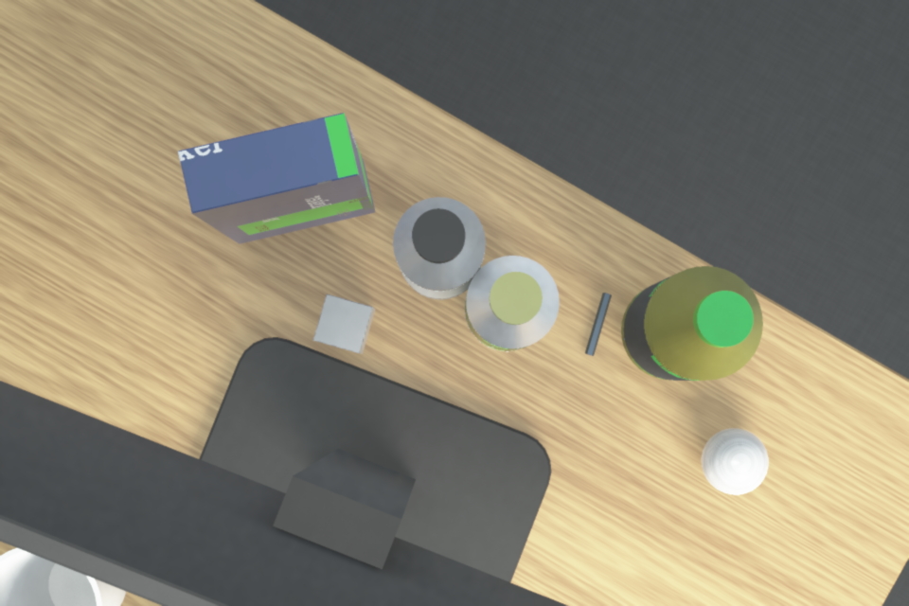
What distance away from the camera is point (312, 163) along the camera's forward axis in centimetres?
78.7

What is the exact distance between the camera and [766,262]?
1589 mm

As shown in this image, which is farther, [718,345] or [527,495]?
[527,495]

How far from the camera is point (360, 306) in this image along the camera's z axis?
93.0 cm

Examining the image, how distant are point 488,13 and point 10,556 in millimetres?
943

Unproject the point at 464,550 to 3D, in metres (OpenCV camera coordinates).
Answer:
(0.007, 0.162, 0.943)

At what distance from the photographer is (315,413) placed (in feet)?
3.109

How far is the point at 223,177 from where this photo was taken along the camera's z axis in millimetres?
787

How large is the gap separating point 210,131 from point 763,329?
393mm

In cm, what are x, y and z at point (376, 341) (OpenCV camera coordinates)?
(-5.2, 2.6, 96.0)

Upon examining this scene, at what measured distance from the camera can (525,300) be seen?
0.820 metres

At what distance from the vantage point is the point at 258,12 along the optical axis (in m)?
0.972

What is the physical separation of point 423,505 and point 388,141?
0.243m

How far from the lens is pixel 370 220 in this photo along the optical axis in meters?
0.964

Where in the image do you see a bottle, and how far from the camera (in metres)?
(511,303), 0.820 metres

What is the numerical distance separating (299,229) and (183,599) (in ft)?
1.671

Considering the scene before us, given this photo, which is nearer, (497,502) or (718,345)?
(718,345)
